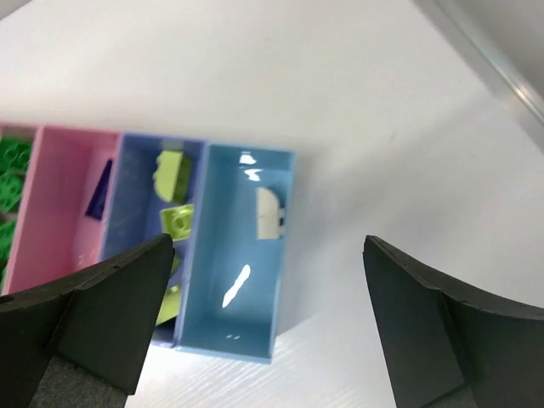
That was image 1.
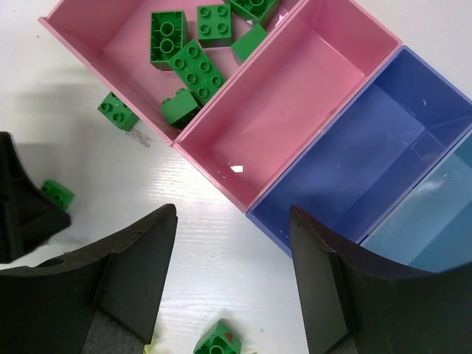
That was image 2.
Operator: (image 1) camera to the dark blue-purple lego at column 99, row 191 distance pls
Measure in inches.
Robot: The dark blue-purple lego at column 99, row 191 is at a depth of 13.3 in.
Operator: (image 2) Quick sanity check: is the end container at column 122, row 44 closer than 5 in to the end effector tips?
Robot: No.
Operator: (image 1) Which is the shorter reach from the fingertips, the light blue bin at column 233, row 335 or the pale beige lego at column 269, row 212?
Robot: Of the light blue bin at column 233, row 335 and the pale beige lego at column 269, row 212, the one closer to the gripper's fingertips is the pale beige lego.
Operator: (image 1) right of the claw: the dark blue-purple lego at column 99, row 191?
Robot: No.
